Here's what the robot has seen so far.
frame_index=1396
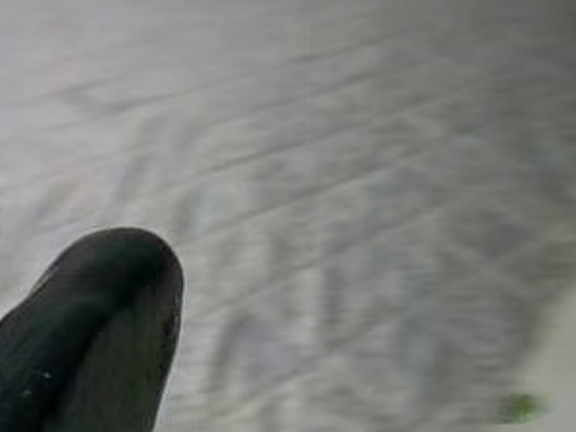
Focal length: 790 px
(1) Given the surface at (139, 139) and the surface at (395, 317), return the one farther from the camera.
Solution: surface at (139, 139)
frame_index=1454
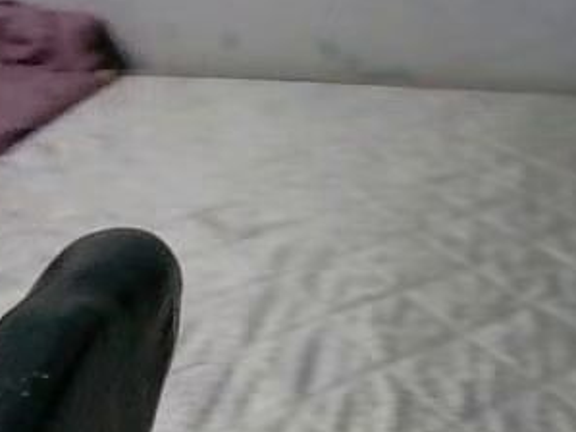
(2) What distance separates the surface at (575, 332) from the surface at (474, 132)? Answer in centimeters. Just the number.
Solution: 52.0
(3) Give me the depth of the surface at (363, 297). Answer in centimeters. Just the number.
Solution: 80.8
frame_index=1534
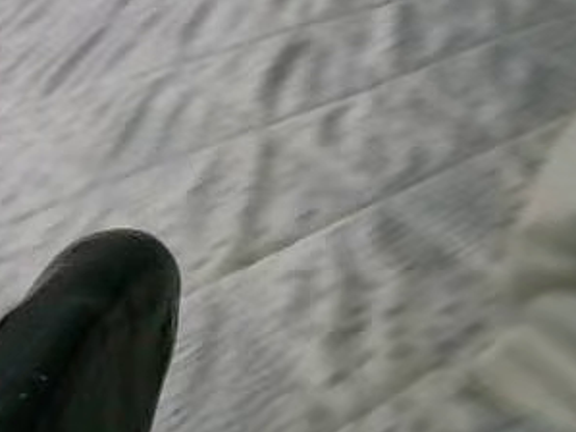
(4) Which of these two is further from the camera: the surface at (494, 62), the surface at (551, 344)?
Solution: surface at (494, 62)
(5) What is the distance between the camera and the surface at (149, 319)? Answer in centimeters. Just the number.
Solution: 9.4
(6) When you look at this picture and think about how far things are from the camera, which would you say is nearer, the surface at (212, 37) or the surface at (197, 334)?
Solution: surface at (197, 334)
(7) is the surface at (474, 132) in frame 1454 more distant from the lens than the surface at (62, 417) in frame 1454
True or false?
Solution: True
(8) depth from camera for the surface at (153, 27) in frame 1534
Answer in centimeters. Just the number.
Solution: 58.0
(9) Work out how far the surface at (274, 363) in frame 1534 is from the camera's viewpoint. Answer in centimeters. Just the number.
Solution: 31.4
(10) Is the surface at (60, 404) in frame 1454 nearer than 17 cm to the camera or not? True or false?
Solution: True
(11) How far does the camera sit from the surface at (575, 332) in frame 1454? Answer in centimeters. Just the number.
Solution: 73.3
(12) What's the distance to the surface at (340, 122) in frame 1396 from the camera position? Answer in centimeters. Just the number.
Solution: 94.3
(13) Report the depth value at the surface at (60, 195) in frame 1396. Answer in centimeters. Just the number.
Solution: 81.2
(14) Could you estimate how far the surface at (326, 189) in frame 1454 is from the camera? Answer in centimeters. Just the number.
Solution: 103.6
